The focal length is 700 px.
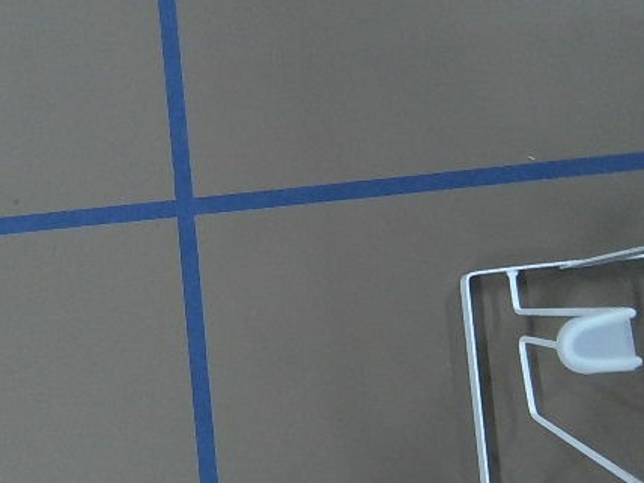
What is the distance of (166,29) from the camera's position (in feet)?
1.341

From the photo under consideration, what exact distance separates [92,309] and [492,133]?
0.248 meters

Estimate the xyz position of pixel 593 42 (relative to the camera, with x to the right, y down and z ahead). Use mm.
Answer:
(154, -112, 412)

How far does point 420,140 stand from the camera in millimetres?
404

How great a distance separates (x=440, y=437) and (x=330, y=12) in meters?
0.249

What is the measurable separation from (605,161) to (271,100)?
19.1 cm

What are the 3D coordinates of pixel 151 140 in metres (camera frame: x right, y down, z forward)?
(-0.098, -0.058, 0.401)

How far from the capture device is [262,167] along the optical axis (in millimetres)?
400

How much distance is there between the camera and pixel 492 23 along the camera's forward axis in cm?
41.2

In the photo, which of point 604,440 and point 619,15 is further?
point 619,15

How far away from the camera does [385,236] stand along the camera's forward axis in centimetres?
39.7

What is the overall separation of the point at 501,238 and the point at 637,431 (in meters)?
0.128

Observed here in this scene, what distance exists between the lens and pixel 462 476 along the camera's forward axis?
0.381m

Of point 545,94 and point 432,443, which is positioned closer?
point 432,443

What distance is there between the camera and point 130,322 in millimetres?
388

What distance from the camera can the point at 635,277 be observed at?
1.295ft

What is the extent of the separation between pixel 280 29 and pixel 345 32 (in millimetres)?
37

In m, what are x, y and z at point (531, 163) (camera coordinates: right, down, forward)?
(0.118, -0.044, 0.403)

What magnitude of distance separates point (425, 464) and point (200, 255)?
0.171m

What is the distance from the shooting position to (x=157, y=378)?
0.385 meters
